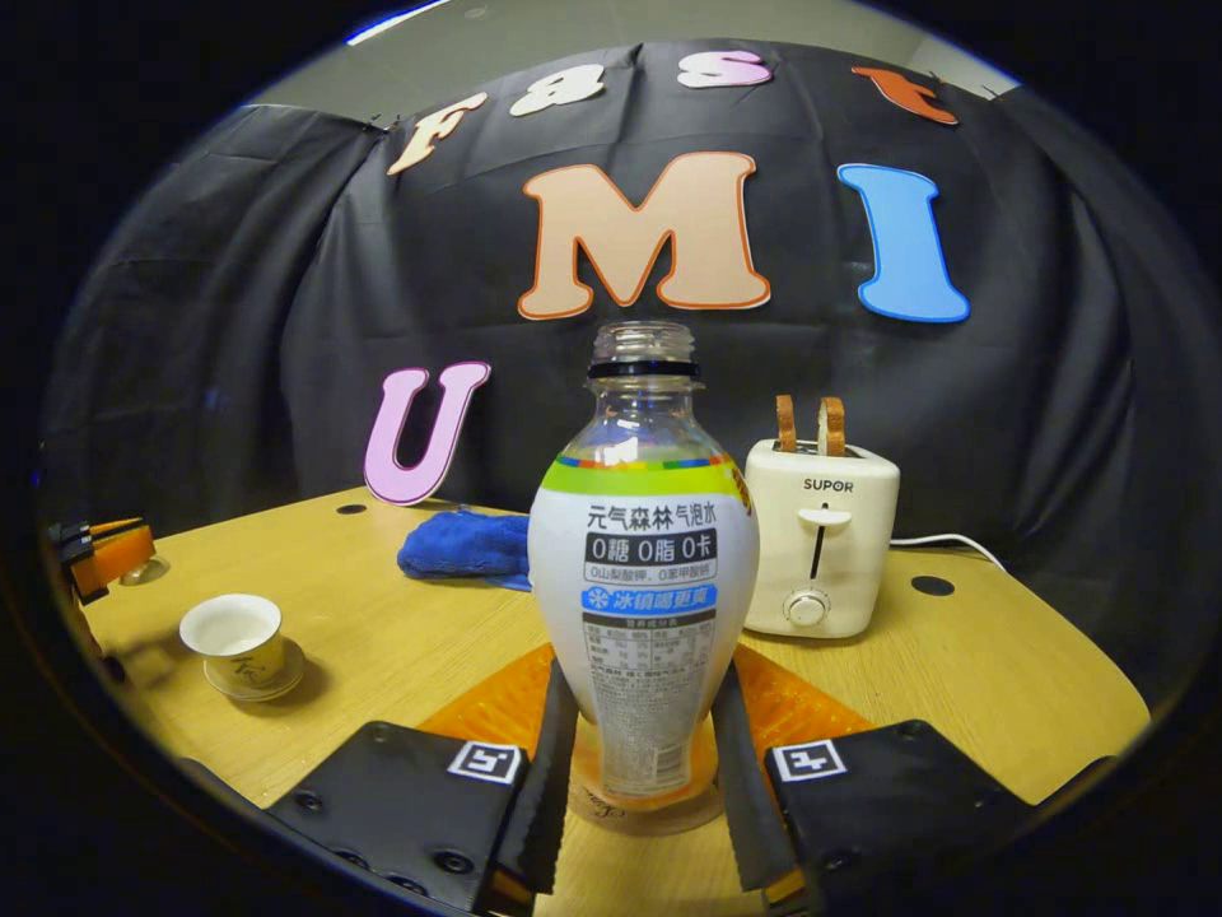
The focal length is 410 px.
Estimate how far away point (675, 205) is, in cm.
50.6
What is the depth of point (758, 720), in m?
0.086
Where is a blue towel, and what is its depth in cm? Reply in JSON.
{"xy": [470, 543], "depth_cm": 38.1}
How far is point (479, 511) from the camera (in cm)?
67.2
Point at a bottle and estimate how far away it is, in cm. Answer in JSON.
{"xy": [644, 536], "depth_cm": 7.9}
